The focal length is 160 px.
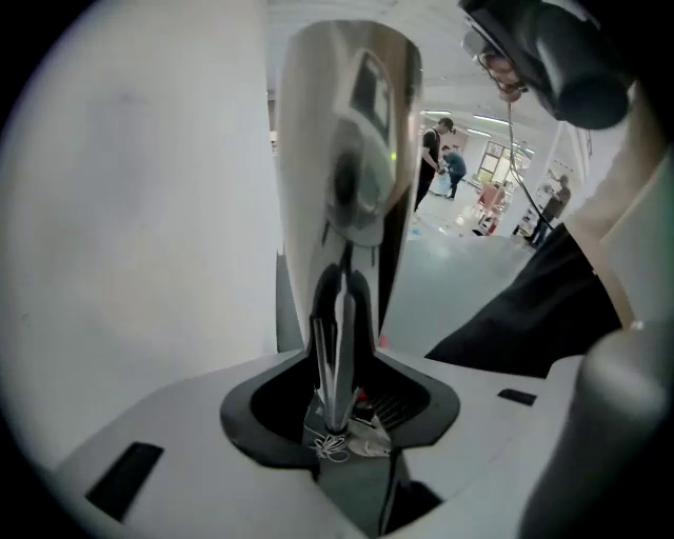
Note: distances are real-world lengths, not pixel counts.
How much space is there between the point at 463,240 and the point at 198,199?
2.594 m

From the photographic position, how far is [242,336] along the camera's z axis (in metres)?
0.391

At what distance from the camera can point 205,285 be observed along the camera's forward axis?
272 mm

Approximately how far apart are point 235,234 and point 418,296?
130.3 cm

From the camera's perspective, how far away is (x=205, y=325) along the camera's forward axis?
0.801 ft

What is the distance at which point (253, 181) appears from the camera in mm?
733

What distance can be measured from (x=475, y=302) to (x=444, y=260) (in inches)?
21.69

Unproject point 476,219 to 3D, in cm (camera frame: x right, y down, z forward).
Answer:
(260.3, -94.8, 237.3)

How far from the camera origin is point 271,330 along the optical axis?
707mm

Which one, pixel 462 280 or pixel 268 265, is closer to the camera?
pixel 268 265

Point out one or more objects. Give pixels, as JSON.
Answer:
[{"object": "shiny silver wand", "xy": [348, 137]}]

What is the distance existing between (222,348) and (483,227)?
11.348 feet

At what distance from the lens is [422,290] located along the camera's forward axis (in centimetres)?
127.0

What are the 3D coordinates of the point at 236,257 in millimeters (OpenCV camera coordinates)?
(-326, -39, 456)

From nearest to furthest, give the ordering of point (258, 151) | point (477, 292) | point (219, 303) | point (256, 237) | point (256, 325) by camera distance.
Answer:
point (219, 303) → point (256, 325) → point (256, 237) → point (258, 151) → point (477, 292)

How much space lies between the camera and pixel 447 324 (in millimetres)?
1048

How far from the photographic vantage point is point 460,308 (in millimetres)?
1135

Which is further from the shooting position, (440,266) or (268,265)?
(440,266)
